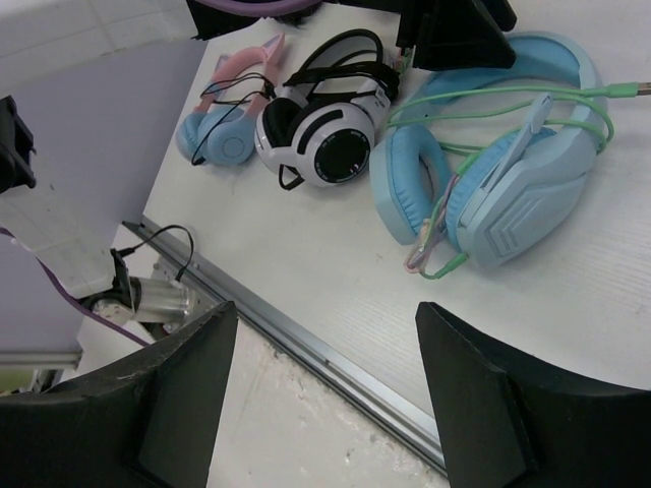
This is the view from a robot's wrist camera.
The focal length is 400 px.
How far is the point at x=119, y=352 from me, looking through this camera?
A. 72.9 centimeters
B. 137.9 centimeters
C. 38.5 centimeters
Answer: A
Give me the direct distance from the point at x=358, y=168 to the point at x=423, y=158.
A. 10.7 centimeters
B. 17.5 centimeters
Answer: A
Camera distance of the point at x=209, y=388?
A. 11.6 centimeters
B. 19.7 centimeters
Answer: A
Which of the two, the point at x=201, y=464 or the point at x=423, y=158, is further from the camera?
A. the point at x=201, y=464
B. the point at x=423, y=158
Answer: B
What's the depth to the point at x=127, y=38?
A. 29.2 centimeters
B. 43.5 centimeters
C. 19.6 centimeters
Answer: A
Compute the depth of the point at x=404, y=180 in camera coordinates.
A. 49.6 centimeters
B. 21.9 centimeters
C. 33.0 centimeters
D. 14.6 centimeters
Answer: C
